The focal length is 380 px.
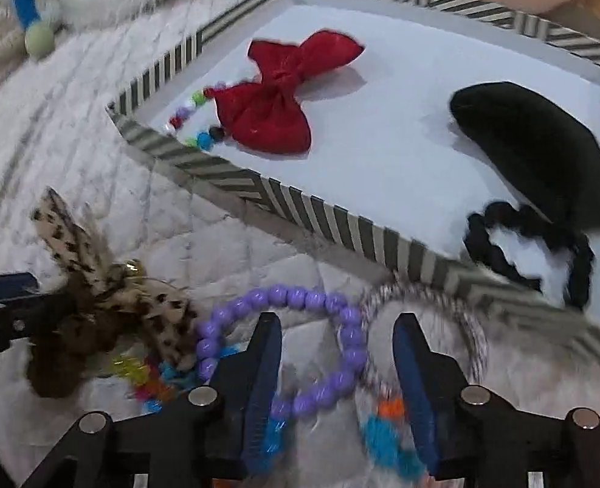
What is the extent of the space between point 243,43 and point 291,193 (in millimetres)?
215

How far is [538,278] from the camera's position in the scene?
0.129 metres

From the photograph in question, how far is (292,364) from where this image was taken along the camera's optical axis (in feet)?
0.506

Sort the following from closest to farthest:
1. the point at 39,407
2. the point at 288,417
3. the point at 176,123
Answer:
the point at 288,417 < the point at 39,407 < the point at 176,123

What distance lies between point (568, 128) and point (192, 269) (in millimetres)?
204

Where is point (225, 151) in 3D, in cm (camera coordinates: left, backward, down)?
(4.7, -22.6, -5.7)

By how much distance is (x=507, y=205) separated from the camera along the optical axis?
0.160 meters

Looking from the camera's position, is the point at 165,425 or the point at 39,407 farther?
the point at 39,407

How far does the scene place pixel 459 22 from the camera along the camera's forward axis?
248 mm

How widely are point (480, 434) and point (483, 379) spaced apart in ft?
0.271

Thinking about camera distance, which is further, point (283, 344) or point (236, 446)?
point (283, 344)

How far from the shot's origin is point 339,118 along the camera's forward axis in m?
0.223

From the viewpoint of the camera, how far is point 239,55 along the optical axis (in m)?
0.288

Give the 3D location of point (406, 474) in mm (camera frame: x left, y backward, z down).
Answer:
(-37, -116, 86)

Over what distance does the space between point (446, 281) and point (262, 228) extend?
0.097 meters

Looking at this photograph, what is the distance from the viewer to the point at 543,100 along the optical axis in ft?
0.514

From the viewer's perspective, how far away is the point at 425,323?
152 millimetres
